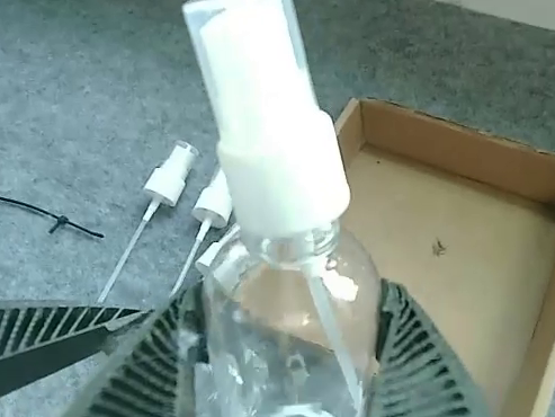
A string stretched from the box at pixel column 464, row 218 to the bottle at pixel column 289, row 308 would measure 0.24 meters.
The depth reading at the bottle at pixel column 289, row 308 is 0.10 meters.
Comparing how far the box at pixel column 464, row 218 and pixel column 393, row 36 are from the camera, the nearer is the box at pixel column 464, row 218.
